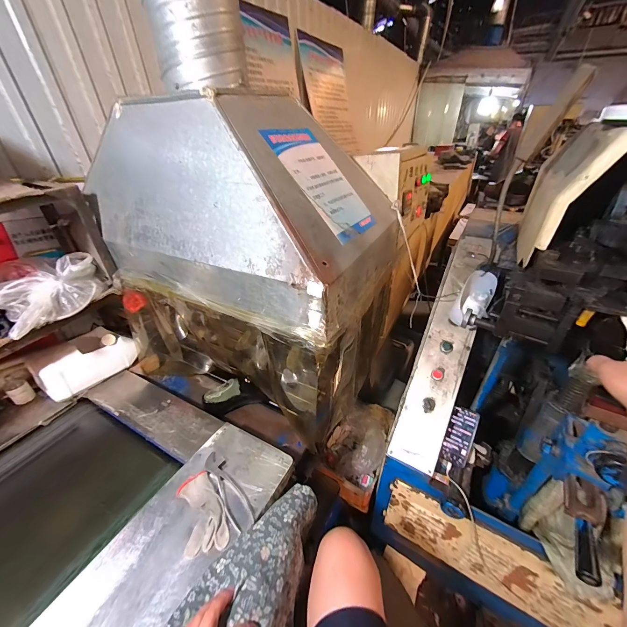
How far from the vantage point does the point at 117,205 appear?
0.76 m

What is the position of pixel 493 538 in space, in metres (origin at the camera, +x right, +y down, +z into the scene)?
(0.474, 0.594, 0.754)

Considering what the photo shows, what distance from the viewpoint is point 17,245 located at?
84.8 centimetres

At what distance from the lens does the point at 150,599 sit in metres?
0.49

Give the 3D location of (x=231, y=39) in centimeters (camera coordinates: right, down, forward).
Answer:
(-18.0, -60.2, 62.6)

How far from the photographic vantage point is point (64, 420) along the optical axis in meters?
0.83

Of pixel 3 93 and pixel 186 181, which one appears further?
pixel 3 93

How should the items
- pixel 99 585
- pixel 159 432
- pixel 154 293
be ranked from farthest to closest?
pixel 154 293 → pixel 159 432 → pixel 99 585

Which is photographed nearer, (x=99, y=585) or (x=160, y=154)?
(x=99, y=585)

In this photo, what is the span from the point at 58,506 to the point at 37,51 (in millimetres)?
1218

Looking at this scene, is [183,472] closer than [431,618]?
Yes

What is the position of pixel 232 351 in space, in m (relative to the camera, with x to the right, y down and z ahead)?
(-0.312, 0.145, 1.104)

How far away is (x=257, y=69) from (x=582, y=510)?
1.91m

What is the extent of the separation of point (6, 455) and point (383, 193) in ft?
4.13

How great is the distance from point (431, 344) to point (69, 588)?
0.96 m

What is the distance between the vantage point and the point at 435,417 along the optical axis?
0.82 m

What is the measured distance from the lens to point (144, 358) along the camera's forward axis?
1032mm

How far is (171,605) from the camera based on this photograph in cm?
48.1

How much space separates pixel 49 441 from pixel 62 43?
1165 millimetres

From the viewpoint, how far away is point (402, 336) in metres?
1.74

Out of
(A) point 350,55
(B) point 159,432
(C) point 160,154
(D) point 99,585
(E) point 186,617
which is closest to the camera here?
(E) point 186,617

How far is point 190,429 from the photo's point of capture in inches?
30.32

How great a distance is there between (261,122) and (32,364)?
3.215ft
